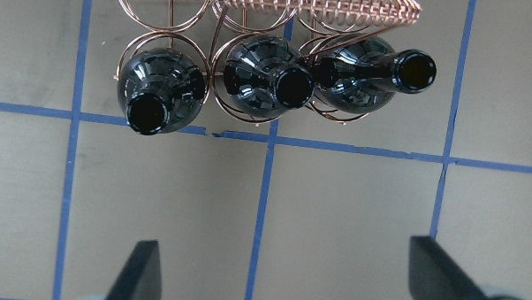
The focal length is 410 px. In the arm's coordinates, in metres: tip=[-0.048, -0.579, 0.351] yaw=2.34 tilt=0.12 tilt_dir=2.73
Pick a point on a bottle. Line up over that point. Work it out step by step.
Bottle: pixel (148, 76)
Going straight down, the gripper lands at: (230, 131)
Gap right in the picture ≈ -0.071 m
Gap up in the picture ≈ 0.069 m
Picture right, in the arm's axes = (cos(yaw), sin(yaw)) = (cos(2.34), sin(2.34)) = (-0.696, 0.718)
Picture up, in the arm's axes = (-sin(yaw), cos(yaw)) = (-0.718, -0.696)
Move = gap right · picture right + gap up · picture up = -0.071 · (-0.696, 0.718) + 0.069 · (-0.718, -0.696) = (0.000, -0.099) m
Target = tip + move = (-0.048, -0.579) + (0.000, -0.099) = (-0.048, -0.678) m
Length of the move = √(0.000² + (-0.099)²) = 0.099 m
Already lined up (within 0.02 m)? 0.099 ≥ 0.02, so no
